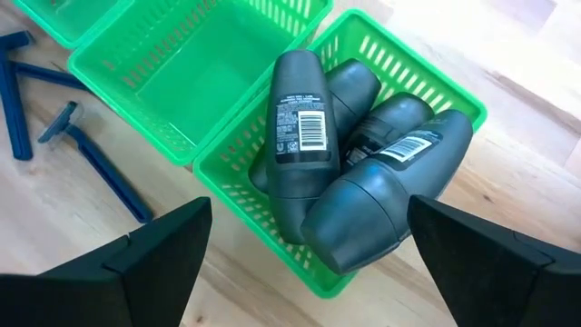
How far is the green basket at pixel 356,39 from the end effector fingertips? I need it in centimeters. Number only. 14.8
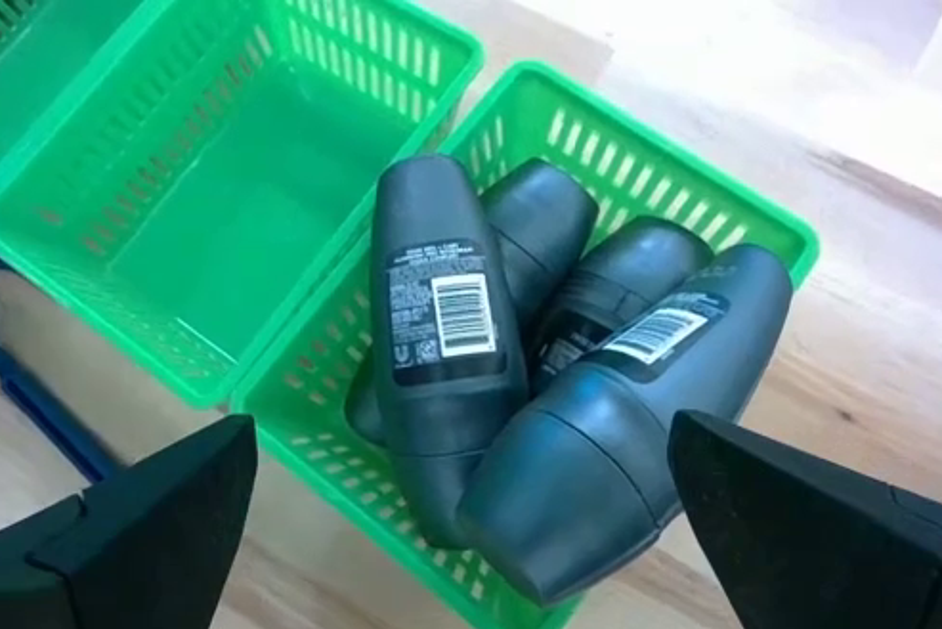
How far is the green basket at pixel 539,117 from the end effector fingertips? I need it in centimeters. Number only. 14.6
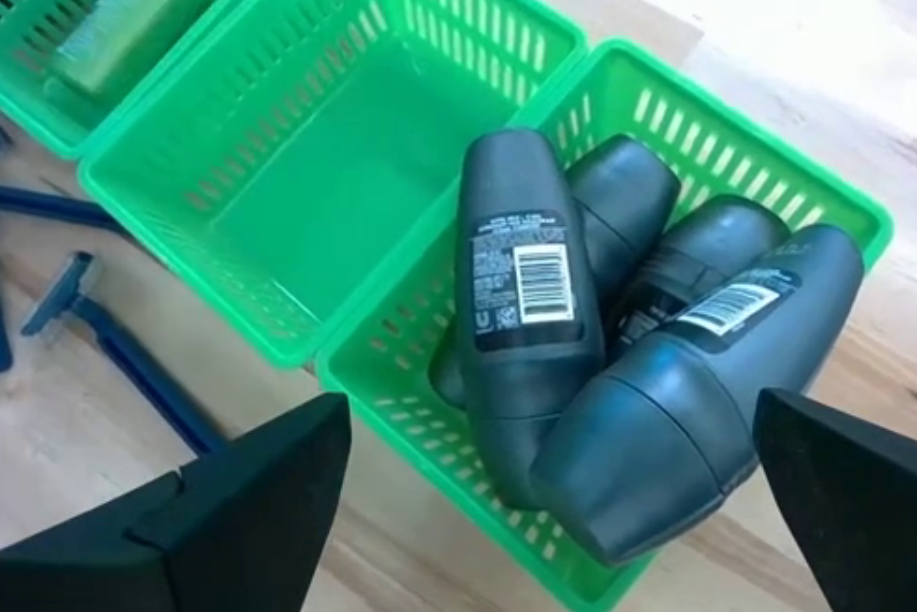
How far is the green basket at pixel 622,96 from the end effector fingertips? I need it in centimeters. Number only. 15.1
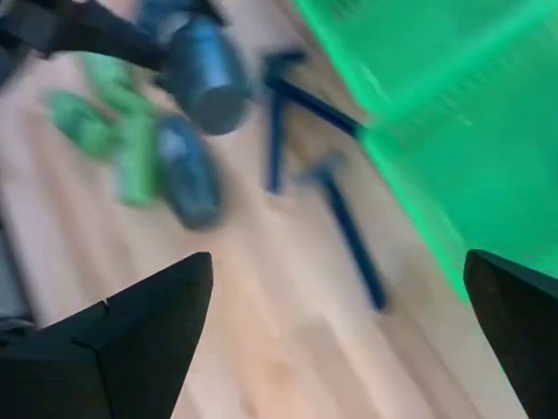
How far is the green basket at pixel 529,155 from the end effector fingertips? I need it in centimeters. Number only. 17.8
